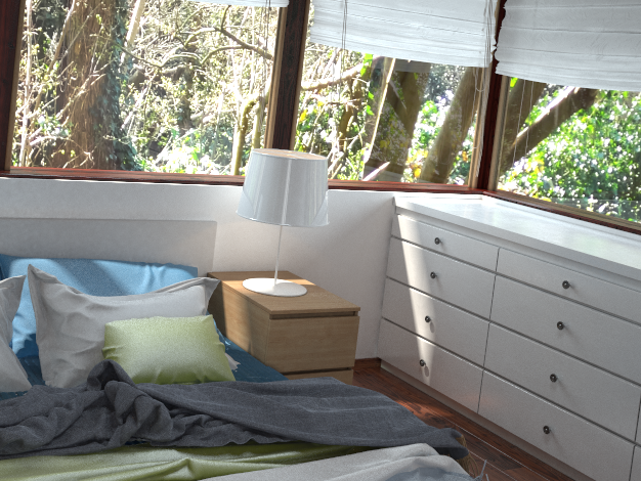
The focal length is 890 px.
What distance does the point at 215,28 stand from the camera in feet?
13.1

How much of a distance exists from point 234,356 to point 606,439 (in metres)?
1.42

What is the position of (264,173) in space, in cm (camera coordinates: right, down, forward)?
(-23, -28, 369)

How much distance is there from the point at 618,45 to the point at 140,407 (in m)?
2.83

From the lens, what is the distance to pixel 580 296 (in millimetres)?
3606

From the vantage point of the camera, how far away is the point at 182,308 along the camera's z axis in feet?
11.2

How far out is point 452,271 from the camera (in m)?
4.22

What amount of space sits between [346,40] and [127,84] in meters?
1.14

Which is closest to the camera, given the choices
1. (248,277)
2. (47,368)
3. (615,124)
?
(47,368)

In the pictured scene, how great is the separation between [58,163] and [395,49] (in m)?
1.80

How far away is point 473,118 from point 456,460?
2.49m

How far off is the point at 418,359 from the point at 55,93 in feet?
6.92

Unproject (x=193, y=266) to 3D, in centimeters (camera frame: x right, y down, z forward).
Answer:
(-57, 11, 401)

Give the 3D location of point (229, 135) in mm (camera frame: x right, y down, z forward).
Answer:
(-424, -491, 4153)

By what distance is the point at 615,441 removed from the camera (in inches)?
138

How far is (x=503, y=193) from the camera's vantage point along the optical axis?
193 inches

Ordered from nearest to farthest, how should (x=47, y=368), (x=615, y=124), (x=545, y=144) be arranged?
(x=47, y=368), (x=615, y=124), (x=545, y=144)

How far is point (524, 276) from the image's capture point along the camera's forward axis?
3.84 m

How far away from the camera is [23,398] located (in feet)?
8.36

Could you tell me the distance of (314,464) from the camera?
2620mm

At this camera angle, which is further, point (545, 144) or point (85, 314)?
point (545, 144)

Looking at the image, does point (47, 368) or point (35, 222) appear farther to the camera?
point (35, 222)

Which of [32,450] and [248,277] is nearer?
[32,450]
